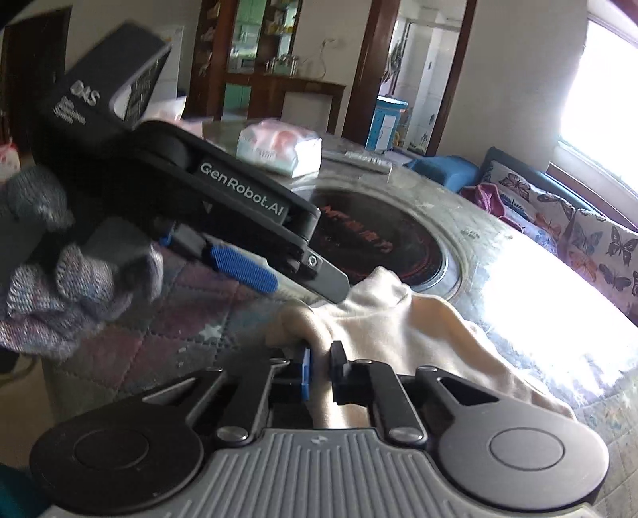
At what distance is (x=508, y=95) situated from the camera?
4.411 ft

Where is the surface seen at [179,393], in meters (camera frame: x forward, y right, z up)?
(0.073, -0.040, -0.033)

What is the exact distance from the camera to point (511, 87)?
1300 mm

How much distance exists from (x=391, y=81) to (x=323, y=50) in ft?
5.098

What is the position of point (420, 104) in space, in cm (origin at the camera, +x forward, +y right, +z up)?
(355.9, 144.8, 248.0)

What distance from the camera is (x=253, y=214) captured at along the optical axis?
106 mm

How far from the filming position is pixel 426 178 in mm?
593

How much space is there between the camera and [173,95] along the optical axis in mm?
3144

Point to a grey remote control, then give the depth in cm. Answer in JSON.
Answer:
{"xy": [367, 161], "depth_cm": 54.7}

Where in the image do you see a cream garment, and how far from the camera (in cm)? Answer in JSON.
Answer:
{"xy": [403, 319], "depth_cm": 21.5}

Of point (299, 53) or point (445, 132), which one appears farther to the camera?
point (299, 53)

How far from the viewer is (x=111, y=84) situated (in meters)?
0.082

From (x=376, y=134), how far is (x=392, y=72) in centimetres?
111.9

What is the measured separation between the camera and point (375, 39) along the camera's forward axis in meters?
1.759

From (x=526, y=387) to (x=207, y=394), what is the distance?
218 millimetres

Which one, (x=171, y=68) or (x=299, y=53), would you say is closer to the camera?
(x=299, y=53)

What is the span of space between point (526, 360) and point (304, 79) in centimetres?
228.0

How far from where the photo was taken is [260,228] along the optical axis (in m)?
0.111

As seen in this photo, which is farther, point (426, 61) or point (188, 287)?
point (426, 61)

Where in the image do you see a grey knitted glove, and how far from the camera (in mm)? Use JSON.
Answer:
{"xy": [68, 275], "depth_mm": 85}
